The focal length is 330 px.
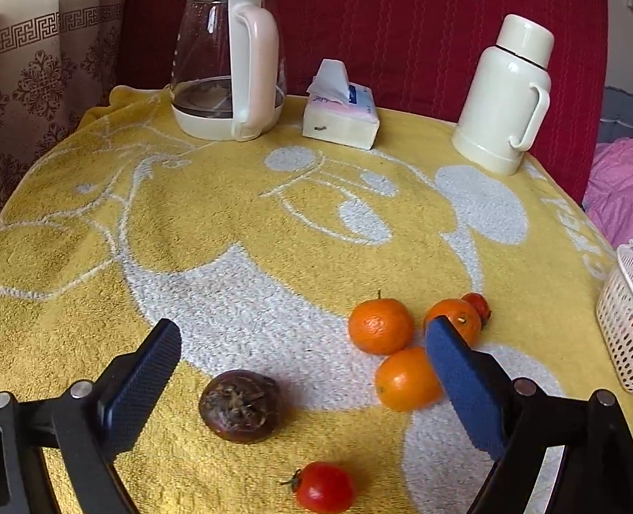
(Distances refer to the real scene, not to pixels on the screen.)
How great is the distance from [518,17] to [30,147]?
0.883 m

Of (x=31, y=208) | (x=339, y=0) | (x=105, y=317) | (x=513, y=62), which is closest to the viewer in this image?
(x=105, y=317)

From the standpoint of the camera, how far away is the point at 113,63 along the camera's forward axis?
26.65 inches

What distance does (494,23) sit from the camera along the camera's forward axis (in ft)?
2.311

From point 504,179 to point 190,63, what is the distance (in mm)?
454

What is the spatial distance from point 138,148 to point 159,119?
3.45 inches

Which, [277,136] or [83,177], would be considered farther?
[277,136]

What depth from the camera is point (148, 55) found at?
729mm

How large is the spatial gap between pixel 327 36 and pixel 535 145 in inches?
30.63

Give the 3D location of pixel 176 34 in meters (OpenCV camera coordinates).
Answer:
(-0.398, -0.629, 0.702)

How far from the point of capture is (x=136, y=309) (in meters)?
0.187

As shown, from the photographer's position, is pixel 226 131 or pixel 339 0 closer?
pixel 226 131

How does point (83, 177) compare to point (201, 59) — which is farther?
point (201, 59)

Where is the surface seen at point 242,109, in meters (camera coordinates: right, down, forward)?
(-0.078, -0.155, 0.311)

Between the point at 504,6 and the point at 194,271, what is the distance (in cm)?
114.7

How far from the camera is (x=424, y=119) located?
0.501 m

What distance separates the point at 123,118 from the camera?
12.76 inches

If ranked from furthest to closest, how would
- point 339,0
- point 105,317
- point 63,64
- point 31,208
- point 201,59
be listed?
1. point 339,0
2. point 63,64
3. point 201,59
4. point 31,208
5. point 105,317

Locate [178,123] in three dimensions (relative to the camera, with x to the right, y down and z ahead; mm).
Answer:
(-175, -168, 361)

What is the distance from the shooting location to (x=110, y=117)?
310 mm

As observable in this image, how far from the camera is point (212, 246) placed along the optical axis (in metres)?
0.239

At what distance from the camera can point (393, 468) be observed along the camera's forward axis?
0.488 feet

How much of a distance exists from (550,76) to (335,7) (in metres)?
0.773
